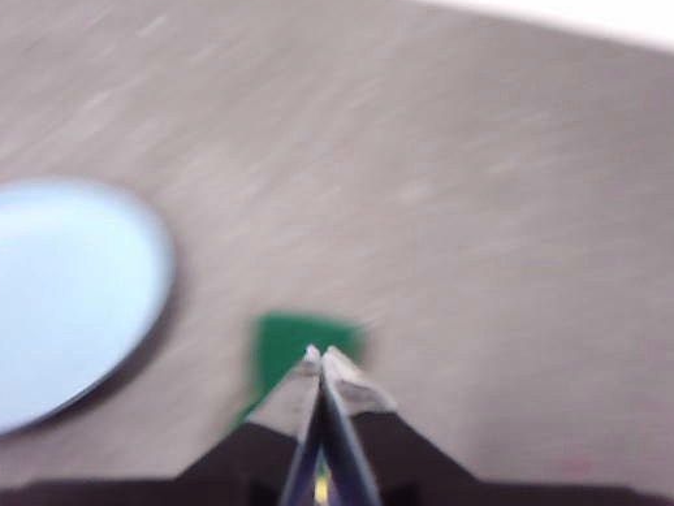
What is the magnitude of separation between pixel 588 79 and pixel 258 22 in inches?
14.50

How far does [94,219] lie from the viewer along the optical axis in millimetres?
444

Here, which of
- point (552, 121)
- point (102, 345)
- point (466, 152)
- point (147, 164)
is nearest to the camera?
point (102, 345)

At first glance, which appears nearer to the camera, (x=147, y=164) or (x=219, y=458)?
(x=219, y=458)

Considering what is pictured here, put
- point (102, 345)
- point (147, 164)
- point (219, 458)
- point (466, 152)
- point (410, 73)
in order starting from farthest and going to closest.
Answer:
1. point (410, 73)
2. point (466, 152)
3. point (147, 164)
4. point (102, 345)
5. point (219, 458)

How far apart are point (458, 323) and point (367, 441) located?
1.113ft

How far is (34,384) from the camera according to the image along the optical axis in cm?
36.1

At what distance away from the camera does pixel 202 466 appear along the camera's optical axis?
82 millimetres

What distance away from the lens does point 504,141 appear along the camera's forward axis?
1.824 ft

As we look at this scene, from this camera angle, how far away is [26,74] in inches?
23.01

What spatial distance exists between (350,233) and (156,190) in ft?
0.550

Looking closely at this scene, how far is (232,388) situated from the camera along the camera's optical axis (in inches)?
14.80

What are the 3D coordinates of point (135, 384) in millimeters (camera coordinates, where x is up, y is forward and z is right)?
(-84, 373, -129)

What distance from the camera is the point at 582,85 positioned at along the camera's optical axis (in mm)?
623

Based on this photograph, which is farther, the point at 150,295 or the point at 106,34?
the point at 106,34

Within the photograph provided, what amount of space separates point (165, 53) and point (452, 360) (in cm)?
44.7

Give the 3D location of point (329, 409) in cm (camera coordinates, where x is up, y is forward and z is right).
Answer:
(-2.9, 11.0, -0.1)

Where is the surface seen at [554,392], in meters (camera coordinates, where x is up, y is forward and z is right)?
(-0.091, 0.386, 0.142)

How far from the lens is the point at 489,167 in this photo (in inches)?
20.89

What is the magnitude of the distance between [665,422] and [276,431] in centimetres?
36.6

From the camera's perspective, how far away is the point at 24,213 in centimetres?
44.5

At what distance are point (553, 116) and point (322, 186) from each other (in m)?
0.252
